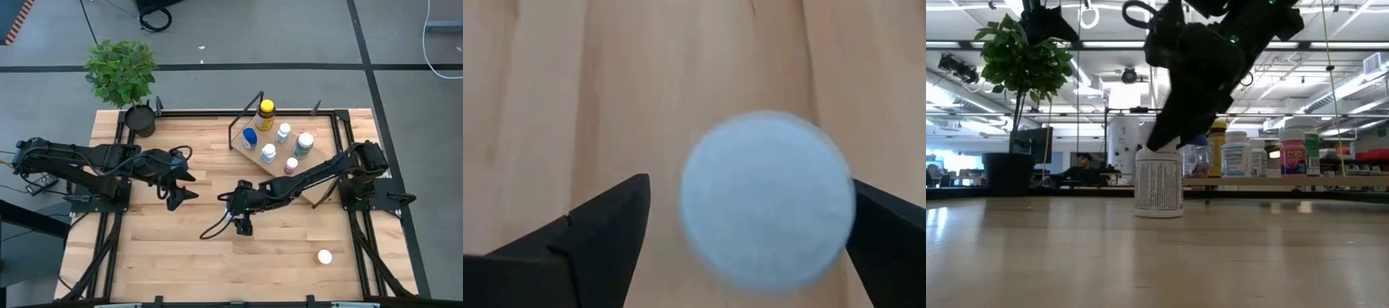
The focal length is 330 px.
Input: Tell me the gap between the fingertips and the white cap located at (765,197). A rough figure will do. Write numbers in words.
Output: thirty-one millimetres
